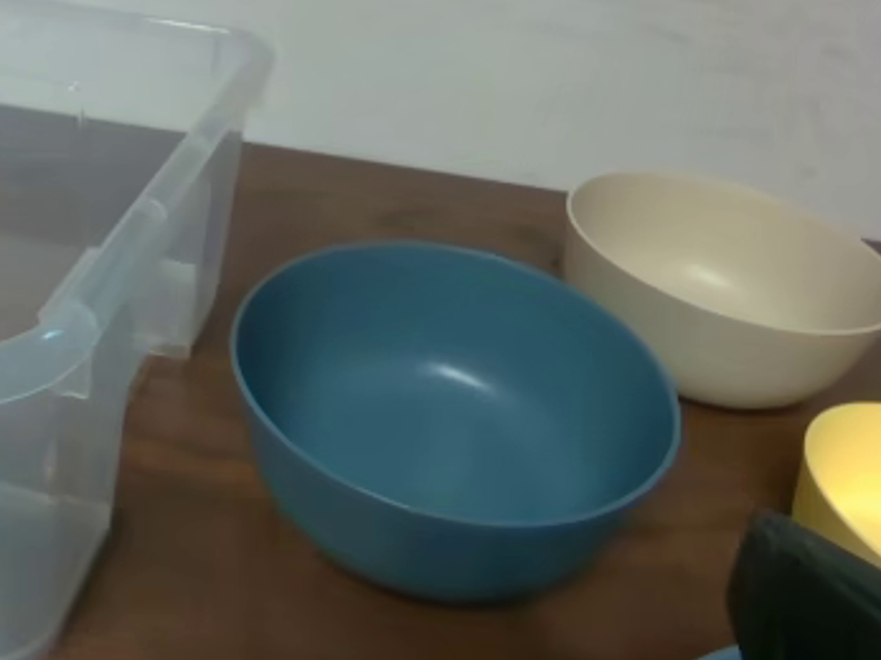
### In a straight line, how far is the blue bowl at pixel (465, 425) from the fingertips, in mm? Number only.
283

